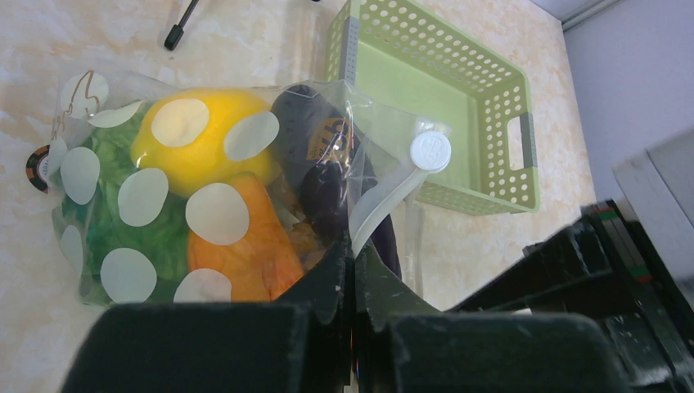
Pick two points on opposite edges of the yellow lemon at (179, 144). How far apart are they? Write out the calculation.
Actual size ≈ 6.4 cm
Opposite edges: (130, 151), (253, 134)
Size in pixels = √((253 - 130)² + (151 - 134)²) = 124 px
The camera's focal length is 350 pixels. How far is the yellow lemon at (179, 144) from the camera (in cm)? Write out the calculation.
Distance from the camera = focal length · actual size / size in pixels = 350 · 6.4 / 124 = 18.1 cm
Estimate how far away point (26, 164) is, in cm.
24.7
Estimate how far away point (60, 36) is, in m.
0.276
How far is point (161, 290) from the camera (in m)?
0.165
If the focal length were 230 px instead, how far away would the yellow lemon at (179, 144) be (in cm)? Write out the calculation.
Distance from the camera = focal length · actual size / size in pixels = 230 · 6.4 / 124 = 11.9 cm
